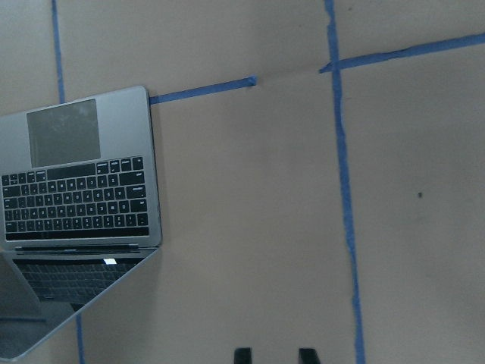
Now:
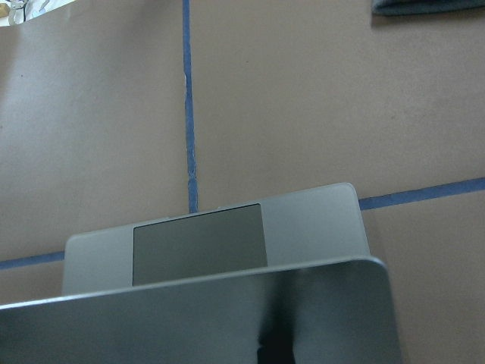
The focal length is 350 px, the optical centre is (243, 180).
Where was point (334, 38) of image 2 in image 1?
out of view
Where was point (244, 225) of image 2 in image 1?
[86, 114]
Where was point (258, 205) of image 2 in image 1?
[94, 100]
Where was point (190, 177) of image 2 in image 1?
[58, 79]
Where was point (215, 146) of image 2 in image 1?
[73, 55]
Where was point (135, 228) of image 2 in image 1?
[27, 114]
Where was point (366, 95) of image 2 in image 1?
[163, 17]
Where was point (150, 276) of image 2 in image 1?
[38, 146]
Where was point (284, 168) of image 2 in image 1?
[112, 74]
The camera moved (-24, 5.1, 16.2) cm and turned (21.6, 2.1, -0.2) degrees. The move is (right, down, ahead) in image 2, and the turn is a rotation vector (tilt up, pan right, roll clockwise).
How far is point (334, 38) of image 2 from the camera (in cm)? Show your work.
Match in image 1: out of view, so can't triangulate
Depth: about 37.1 cm
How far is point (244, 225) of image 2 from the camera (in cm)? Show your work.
Match in image 1: (86, 114)
Lens distortion: small
Without the rotation = (86, 114) rotated by (-21.6, -2.1, 0.2) degrees = (70, 247)
Parallax in x = 70 - 244 = -174 px
Pixels from centre = 70 - 243 = -173 px
Depth = (focal length * move right - pixels from centre * move ahead) / parallax = (350 * (-24) - (-173) * 16.2) / (-174) = (-8400 - (-2802.6)) / (-174) = -5597.4 / (-174) = 32.2 cm
